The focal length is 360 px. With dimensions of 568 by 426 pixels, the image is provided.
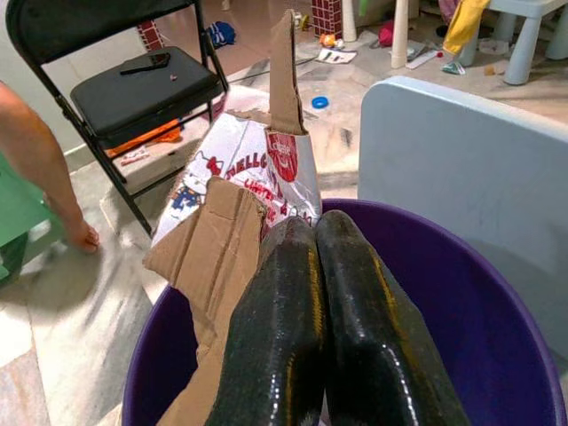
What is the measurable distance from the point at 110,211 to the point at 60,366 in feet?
1.728

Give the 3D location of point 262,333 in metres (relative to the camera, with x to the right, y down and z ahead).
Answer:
(-0.003, 0.020, 0.058)

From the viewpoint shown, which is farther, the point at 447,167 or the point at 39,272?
the point at 39,272

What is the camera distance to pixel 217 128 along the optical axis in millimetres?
174

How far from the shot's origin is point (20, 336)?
965 mm

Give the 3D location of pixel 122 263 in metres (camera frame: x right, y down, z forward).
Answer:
(-0.477, 0.170, 1.073)

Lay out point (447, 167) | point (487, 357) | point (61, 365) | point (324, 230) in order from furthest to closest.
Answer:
point (61, 365), point (447, 167), point (487, 357), point (324, 230)

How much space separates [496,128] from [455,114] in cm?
3.6

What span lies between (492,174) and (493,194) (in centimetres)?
1.9

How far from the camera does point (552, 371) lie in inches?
7.92

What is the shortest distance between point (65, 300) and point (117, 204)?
0.370m

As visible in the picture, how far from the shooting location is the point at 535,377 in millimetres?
213

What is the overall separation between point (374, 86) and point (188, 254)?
11.41 inches

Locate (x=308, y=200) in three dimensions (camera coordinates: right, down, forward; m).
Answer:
(0.010, -0.002, 0.137)

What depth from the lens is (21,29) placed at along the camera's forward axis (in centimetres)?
69.0

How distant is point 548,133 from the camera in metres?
0.266

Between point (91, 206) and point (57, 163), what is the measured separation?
398 mm

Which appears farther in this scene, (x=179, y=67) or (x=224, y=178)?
(x=179, y=67)

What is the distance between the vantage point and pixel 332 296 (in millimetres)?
65

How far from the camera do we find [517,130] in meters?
0.280

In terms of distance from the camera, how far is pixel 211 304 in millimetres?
151

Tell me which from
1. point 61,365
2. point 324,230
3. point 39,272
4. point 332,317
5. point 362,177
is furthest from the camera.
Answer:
point 39,272

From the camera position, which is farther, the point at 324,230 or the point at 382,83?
the point at 382,83
